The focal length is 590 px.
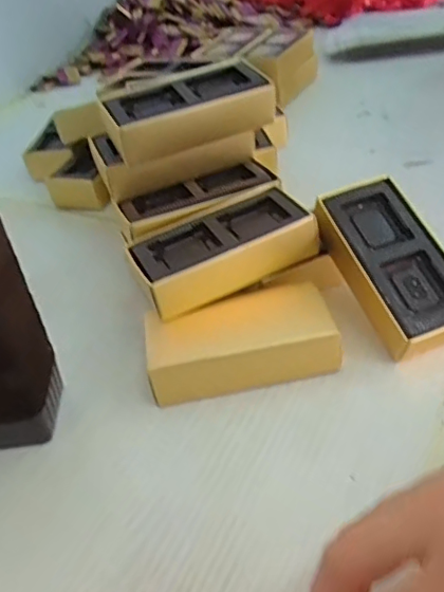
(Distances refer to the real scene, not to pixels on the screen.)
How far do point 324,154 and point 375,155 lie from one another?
2.28 inches

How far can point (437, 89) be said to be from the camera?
2.229 ft

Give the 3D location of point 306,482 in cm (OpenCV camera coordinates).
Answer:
(4.3, 9.6, 30.8)

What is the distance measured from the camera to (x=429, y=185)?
21.05 inches

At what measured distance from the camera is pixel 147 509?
30.8 cm

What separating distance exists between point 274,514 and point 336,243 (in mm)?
172

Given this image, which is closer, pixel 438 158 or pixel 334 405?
pixel 334 405

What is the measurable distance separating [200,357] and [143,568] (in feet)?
0.380

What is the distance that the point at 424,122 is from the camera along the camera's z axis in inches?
23.98

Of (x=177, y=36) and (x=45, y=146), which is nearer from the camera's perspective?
(x=45, y=146)

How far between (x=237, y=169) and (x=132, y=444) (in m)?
0.223

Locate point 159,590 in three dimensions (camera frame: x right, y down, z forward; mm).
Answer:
(-29, 136, 278)

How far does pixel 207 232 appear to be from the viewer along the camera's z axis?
39.1cm

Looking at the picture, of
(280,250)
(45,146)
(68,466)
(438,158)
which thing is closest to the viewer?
(68,466)

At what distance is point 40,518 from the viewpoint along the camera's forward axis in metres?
0.313

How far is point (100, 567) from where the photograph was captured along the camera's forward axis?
11.39 inches

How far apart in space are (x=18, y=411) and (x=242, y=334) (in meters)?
0.135

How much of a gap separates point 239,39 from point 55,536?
62.8 centimetres

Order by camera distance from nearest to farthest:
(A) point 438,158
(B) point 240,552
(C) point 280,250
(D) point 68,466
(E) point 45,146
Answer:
(B) point 240,552, (D) point 68,466, (C) point 280,250, (A) point 438,158, (E) point 45,146

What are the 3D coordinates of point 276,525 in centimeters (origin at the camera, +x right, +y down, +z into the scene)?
(2.6, 11.2, 29.3)

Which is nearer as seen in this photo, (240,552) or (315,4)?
(240,552)

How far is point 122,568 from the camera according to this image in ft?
0.942

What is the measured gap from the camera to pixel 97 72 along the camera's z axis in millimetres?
895
